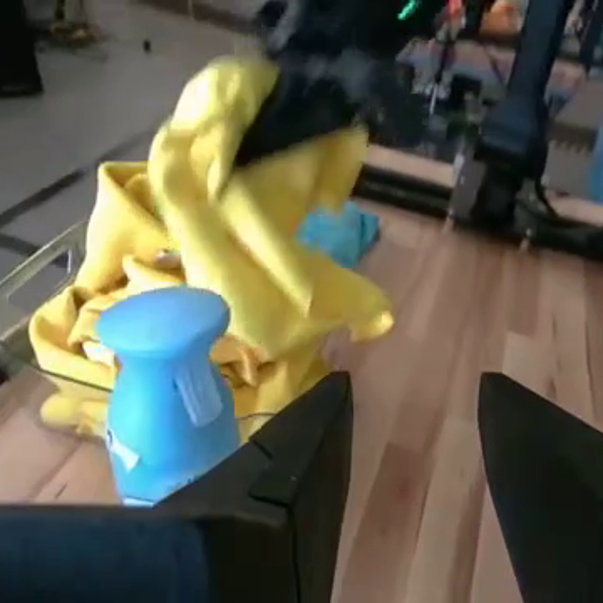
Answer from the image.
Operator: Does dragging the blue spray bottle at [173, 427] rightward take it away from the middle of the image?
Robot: No
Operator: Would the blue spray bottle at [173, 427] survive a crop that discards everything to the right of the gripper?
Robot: Yes
